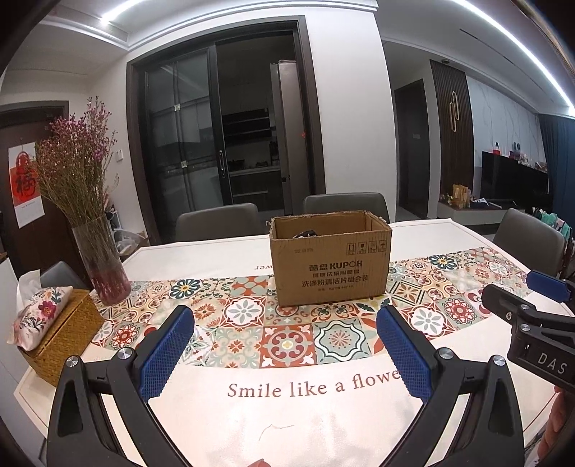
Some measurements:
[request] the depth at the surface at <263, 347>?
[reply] about 0.35 m
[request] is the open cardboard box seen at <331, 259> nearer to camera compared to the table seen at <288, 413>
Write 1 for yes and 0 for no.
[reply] 0
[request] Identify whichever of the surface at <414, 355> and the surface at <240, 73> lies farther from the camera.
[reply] the surface at <240, 73>
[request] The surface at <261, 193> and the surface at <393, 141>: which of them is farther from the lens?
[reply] the surface at <261, 193>
